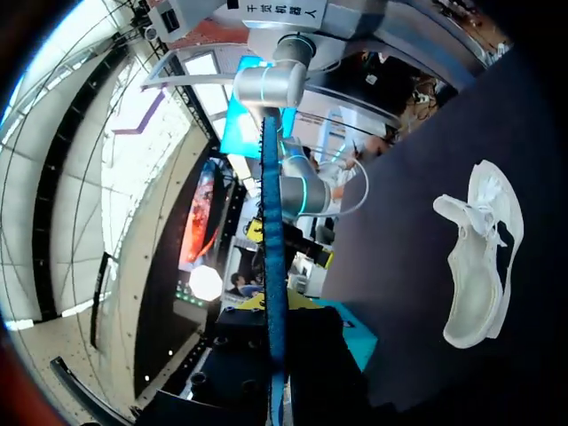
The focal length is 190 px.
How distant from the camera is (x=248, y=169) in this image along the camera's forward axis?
6686 mm

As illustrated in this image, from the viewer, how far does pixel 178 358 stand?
4.907m

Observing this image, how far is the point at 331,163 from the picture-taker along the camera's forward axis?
1620mm

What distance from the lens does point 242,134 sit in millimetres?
1635

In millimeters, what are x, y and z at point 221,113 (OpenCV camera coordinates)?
(-1372, -2346, 3607)

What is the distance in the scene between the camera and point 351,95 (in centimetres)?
151.9

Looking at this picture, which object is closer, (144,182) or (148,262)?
(144,182)

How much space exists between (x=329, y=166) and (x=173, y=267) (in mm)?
6210

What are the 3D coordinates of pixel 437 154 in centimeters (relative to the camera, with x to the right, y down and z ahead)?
(39.2, -15.8, 33.2)

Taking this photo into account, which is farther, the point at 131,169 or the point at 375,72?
the point at 131,169

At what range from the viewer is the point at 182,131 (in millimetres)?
4798

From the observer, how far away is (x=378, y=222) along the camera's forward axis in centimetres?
61.1

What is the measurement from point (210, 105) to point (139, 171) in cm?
265.6

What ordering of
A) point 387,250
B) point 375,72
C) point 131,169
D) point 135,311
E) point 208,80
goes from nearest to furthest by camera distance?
1. point 387,250
2. point 375,72
3. point 208,80
4. point 131,169
5. point 135,311

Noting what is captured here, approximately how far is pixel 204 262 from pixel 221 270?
728mm

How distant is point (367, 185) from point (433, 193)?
1.290ft

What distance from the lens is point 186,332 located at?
19.077ft

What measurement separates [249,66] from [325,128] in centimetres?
136.5

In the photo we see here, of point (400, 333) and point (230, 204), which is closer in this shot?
point (400, 333)

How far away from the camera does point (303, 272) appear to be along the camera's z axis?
299.8cm

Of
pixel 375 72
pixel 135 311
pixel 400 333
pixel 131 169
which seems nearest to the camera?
pixel 400 333

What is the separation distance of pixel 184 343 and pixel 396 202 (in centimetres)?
853.8

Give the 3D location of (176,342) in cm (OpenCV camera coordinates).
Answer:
(-423.6, 497.8, 536.9)
